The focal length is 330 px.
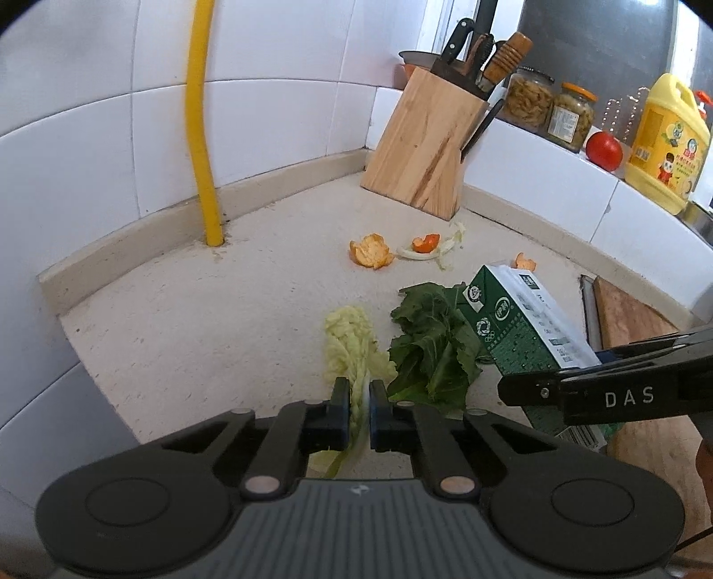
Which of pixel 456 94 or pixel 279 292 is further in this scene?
pixel 456 94

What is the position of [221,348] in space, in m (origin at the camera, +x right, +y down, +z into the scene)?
(-0.097, 0.029, 0.227)

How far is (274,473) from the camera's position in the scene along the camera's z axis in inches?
2.43

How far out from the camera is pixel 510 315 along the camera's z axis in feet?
0.592

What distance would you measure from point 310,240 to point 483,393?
23.8 centimetres

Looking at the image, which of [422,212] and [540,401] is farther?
[422,212]

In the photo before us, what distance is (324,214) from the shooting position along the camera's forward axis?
415mm

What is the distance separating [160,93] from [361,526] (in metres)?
0.336

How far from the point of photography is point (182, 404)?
0.187 metres

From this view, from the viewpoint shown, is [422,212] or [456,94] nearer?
[456,94]

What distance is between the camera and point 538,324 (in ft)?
0.558

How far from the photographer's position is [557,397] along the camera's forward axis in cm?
12.8

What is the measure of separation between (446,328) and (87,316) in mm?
306

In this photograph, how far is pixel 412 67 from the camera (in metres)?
0.454

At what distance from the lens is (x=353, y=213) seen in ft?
1.410

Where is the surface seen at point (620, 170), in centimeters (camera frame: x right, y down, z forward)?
(45.4, -23.7, 39.3)

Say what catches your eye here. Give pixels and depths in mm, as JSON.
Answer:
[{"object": "pale leaf scrap", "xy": [448, 250], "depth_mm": 391}, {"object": "pale cabbage leaf", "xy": [348, 343], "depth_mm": 160}, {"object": "tomato", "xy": [604, 150], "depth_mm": 374}, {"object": "yellow pipe", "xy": [198, 125], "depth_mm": 255}, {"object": "beige counter", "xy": [201, 312], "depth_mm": 250}, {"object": "wooden knife block", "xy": [424, 143], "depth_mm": 422}]

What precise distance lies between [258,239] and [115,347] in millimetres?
191
